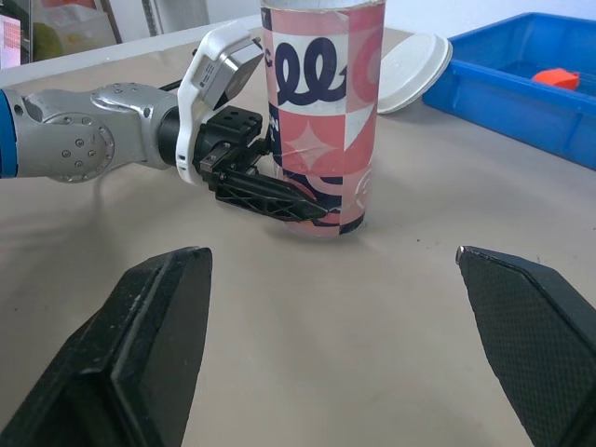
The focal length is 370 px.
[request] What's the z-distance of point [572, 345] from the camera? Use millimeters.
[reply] Estimated at 61 millimeters.
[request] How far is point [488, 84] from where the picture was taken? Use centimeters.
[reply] About 34.8 centimeters from the camera.
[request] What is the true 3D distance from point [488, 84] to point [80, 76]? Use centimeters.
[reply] It's about 57.3 centimeters.
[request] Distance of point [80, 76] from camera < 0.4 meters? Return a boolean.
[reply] False
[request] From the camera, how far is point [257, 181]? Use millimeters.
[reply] The depth is 232 millimeters.
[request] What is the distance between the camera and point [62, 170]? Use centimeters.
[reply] About 24.3 centimeters.
